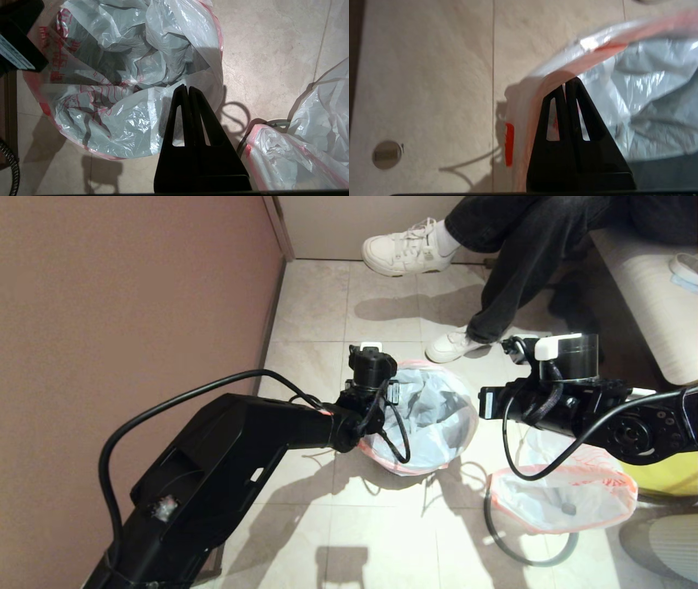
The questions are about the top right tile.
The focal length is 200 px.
The width of the round floor drain at (386, 155) is 6.4 cm.
